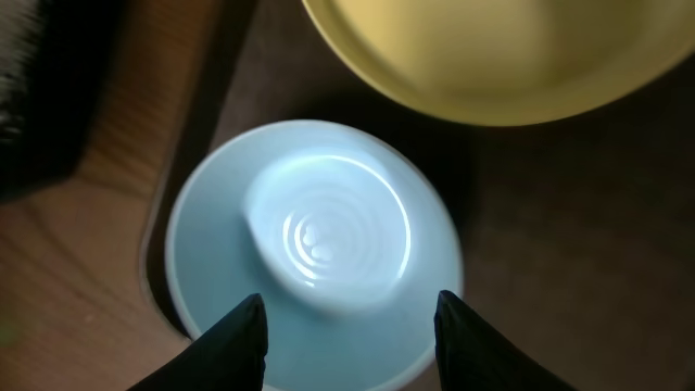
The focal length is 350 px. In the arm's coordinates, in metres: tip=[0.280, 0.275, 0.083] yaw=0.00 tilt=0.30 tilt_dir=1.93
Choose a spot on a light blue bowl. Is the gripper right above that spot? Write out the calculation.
Light blue bowl: pixel (365, 351)
Going straight down, the gripper lands at: (363, 242)
Error right in the picture ≈ 0.003 m
Error up in the picture ≈ -0.043 m
Picture right, in the arm's axes = (cos(yaw), sin(yaw)) = (cos(0.00), sin(0.00)) = (1.000, 0.000)
Picture up, in the arm's axes = (-sin(yaw), cos(yaw)) = (0.000, 1.000)
Move = error right × picture right + error up × picture up = 0.003 × (1.000, 0.000) + (-0.043) × (0.000, 1.000) = (0.003, -0.043) m
Goal = tip + move = (0.280, 0.275) + (0.003, -0.043) = (0.283, 0.232) m
Length of the move = √(0.003² + (-0.043)²) = 0.043 m
Lined up (within 0.02 m)? 0.043 ≥ 0.02, so no
